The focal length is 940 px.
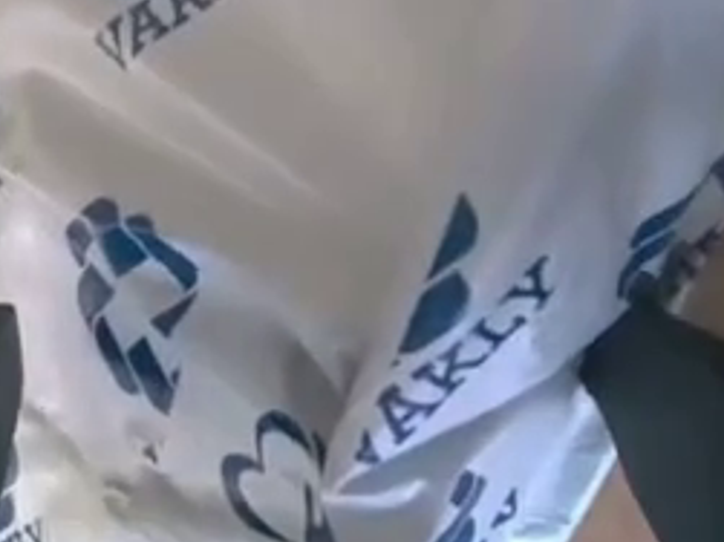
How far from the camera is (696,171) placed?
0.089 metres

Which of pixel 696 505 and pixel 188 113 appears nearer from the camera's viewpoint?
pixel 696 505

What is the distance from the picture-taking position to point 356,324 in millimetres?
103

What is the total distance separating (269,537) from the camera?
0.115 meters

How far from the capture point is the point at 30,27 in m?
0.126

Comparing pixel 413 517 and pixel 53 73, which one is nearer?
pixel 413 517

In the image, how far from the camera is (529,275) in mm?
92

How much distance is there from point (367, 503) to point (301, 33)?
52mm

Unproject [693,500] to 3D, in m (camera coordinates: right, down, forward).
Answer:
(0.031, 0.021, 0.094)

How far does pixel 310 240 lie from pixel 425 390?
0.022m

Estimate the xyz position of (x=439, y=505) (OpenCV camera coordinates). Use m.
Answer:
(0.008, 0.025, 0.103)

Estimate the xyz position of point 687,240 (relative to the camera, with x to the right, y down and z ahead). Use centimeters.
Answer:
(3.1, -0.3, 9.5)

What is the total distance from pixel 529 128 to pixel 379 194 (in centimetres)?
2.1

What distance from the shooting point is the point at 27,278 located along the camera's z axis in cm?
13.0

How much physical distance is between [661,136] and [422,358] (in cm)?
3.0

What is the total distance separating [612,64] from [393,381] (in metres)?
0.036

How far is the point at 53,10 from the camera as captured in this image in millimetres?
124

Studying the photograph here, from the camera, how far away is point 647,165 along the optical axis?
88 mm

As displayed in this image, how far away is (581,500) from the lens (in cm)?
11.3

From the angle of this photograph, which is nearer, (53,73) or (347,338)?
(347,338)
